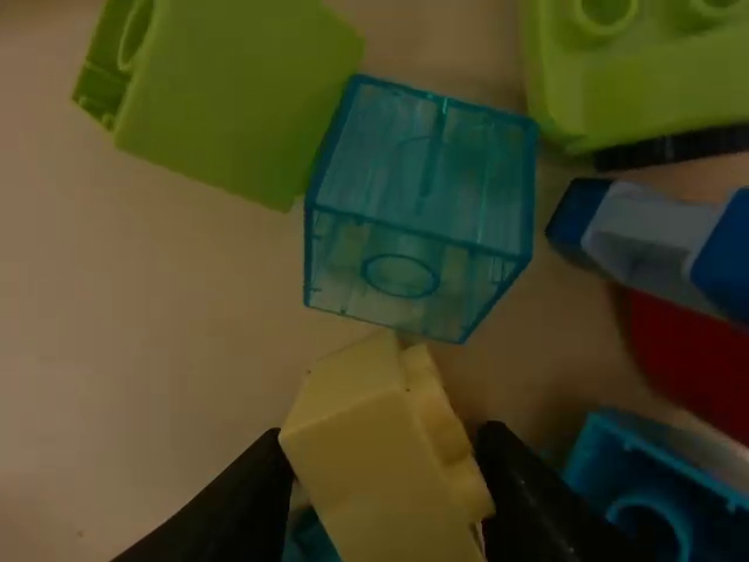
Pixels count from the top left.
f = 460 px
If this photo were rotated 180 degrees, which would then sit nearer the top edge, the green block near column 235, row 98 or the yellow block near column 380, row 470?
the yellow block
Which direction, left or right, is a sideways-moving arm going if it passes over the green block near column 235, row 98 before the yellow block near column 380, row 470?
right
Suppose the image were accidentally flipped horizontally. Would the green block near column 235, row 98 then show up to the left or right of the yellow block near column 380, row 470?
right
